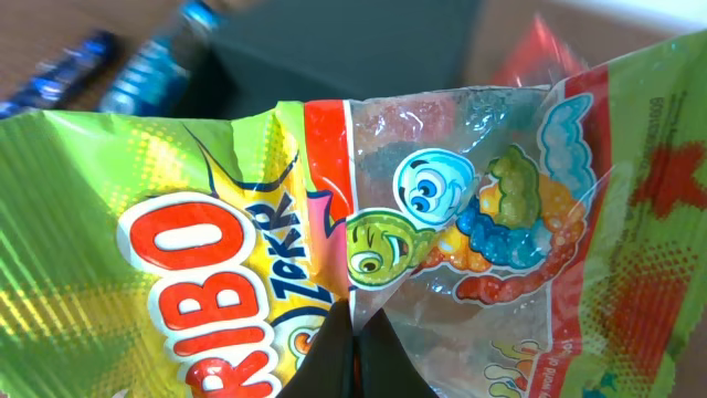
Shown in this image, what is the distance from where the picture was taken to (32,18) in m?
0.415

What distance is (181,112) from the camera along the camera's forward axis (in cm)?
31.3

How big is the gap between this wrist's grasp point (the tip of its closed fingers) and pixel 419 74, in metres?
0.262

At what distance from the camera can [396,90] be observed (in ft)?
0.948

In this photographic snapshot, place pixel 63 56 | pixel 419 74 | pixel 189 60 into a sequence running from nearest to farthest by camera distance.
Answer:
1. pixel 419 74
2. pixel 189 60
3. pixel 63 56

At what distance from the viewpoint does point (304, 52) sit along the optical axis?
0.303 meters

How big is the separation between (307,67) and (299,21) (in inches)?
2.92

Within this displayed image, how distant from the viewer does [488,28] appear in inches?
14.91

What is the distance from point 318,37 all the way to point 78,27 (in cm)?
30.2

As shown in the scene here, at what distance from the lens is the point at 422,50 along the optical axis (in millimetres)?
336

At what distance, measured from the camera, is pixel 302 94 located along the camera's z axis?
30.2cm

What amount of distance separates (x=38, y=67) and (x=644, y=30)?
656 mm

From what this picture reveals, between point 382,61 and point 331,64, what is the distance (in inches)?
1.85

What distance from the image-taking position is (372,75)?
0.970 feet

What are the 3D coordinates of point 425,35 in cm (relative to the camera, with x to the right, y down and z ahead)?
(7.7, -16.3, 36.1)

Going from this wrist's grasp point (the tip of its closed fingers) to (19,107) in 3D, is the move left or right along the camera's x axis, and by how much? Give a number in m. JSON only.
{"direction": "left", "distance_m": 0.326}

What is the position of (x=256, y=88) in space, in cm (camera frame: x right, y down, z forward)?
(-8.6, -9.9, 32.9)

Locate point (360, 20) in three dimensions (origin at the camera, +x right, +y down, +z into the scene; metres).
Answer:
(0.010, -0.176, 0.356)

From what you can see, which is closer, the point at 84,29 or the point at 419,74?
the point at 419,74

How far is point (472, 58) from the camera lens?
370 mm

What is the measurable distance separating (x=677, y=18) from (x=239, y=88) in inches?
17.30

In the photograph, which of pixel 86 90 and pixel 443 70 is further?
pixel 86 90

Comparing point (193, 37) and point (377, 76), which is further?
point (193, 37)

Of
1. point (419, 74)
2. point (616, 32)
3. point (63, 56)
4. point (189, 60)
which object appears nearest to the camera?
point (419, 74)

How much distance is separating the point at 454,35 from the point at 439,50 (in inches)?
1.72

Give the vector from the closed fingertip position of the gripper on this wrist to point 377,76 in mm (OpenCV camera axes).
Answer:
(23, -134, 201)
